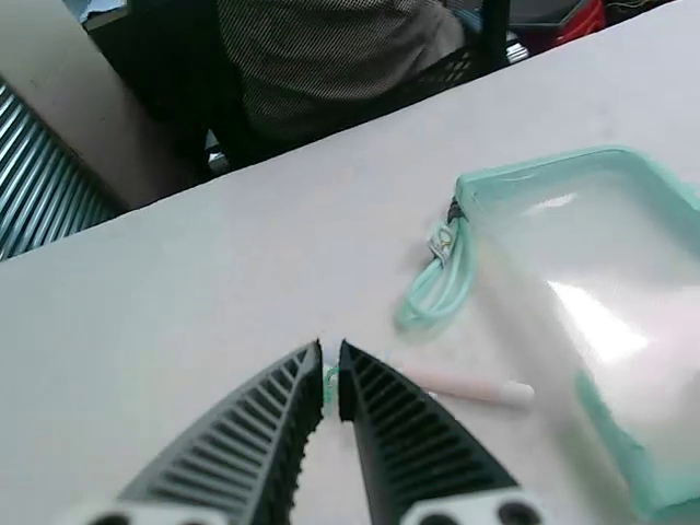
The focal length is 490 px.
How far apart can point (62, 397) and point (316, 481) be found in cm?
21.9

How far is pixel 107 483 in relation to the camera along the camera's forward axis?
0.293m

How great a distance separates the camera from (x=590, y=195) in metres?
0.339

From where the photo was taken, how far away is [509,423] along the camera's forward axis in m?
0.244

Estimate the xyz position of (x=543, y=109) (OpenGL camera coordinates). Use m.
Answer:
(0.165, 0.131, -0.424)

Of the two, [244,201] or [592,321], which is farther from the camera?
[244,201]

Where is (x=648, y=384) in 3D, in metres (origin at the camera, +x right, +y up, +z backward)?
(0.143, -0.058, -0.238)

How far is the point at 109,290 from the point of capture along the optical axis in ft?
1.438

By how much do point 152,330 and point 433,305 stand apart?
218mm

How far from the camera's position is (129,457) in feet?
0.991

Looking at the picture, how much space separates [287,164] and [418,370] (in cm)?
28.8

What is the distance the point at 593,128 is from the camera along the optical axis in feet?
1.264

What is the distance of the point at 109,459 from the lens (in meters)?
0.306

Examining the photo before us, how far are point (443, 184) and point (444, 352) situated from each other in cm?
16.1

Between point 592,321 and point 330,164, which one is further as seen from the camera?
point 330,164

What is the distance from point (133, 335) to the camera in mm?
384

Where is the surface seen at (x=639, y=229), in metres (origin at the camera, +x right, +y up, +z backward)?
(0.178, 0.021, -0.306)

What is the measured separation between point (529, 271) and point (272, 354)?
17.3 centimetres

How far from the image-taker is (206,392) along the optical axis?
32.0cm

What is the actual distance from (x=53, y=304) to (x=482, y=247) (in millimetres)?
383

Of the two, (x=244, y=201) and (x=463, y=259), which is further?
(x=244, y=201)
